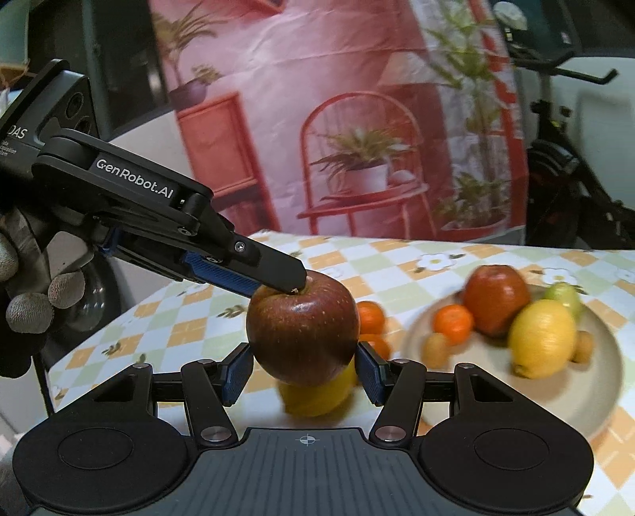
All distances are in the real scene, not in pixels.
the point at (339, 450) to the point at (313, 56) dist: 0.979 m.
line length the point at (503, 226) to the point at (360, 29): 0.934 m.
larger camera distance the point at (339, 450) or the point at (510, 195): The point at (510, 195).
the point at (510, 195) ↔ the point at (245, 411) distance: 1.237 m.
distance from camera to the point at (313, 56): 0.723 m.
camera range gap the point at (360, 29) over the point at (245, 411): 0.448 m.
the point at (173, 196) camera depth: 0.098 m.
